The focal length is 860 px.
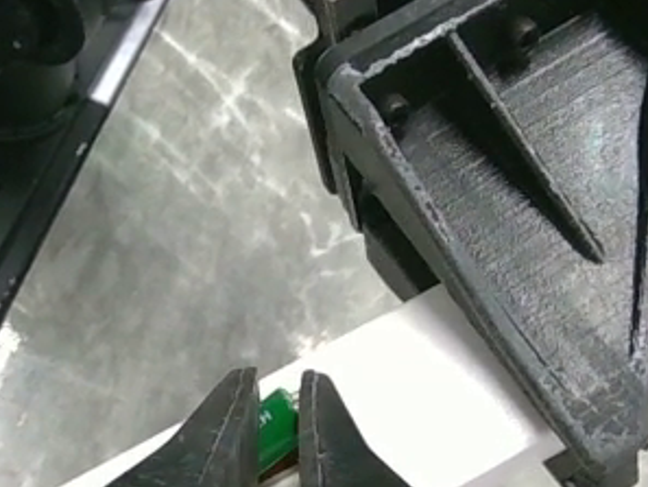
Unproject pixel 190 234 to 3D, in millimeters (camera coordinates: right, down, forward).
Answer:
(-63, -4, 405)

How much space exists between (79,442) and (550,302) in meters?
0.26

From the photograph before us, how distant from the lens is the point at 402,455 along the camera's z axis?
0.482 ft

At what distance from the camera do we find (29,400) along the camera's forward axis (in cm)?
34.9

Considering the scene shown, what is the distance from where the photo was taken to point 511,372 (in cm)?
14.6

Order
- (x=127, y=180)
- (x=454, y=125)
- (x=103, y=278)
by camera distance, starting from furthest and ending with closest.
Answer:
(x=127, y=180) → (x=103, y=278) → (x=454, y=125)

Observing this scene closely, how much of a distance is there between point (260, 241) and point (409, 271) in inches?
9.34

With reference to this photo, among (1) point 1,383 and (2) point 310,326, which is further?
(2) point 310,326

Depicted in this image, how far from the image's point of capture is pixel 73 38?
0.30 metres

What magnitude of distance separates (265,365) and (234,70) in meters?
0.16

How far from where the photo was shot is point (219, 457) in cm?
10.4

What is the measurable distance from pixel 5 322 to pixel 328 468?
0.29 metres

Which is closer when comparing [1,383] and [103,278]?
[1,383]

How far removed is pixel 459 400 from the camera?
0.491 ft

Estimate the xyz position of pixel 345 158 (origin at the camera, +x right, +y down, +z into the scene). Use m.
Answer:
(0.004, -0.017, 0.177)

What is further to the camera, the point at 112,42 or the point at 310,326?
the point at 112,42

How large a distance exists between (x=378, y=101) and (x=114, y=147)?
277 millimetres

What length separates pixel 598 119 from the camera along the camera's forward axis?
163 millimetres

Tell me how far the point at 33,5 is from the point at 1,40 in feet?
0.08

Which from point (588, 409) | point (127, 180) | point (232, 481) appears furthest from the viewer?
point (127, 180)

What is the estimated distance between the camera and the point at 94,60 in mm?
425

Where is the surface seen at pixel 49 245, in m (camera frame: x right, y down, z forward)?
(-0.123, 0.001, 0.381)

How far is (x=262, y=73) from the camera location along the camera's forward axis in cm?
45.9
